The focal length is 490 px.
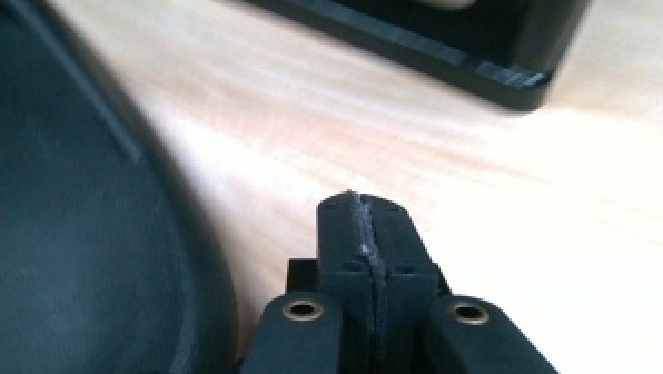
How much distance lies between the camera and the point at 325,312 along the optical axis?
2.83 inches

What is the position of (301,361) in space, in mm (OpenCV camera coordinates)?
(-4, 23, 61)

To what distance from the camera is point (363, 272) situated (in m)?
0.079

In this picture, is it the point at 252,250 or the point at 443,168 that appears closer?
the point at 252,250

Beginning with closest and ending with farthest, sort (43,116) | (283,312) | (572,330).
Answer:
(283,312) → (572,330) → (43,116)

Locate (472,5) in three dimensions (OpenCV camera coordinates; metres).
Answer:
(0.052, -0.067, 0.184)

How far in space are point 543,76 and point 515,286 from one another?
7.4 cm

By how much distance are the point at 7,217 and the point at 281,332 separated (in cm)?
14.1

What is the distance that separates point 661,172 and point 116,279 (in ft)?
0.572

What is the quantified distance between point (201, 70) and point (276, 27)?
3.6 centimetres

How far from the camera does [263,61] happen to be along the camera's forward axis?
0.590 ft

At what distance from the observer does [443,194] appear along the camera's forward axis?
0.149 metres

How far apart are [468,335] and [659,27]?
0.656 feet

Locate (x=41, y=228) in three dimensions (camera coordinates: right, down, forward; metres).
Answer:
(-0.097, 0.014, 0.158)

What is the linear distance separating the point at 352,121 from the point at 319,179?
0.027 m

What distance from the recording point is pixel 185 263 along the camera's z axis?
129 millimetres

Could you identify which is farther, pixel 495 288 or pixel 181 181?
pixel 181 181

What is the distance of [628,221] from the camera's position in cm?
14.7

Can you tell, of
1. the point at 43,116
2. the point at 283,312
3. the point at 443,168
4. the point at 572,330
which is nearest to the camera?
the point at 283,312

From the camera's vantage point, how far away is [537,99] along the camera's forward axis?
0.551ft

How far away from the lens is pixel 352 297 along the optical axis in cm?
8.0

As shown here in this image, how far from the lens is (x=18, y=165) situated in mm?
172
